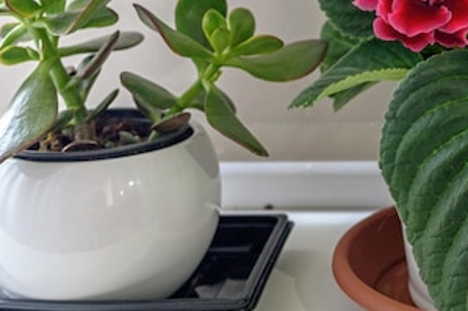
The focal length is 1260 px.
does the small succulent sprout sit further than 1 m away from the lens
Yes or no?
no
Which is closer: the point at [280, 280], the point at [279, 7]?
the point at [280, 280]
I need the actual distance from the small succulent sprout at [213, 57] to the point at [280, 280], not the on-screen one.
0.131 m
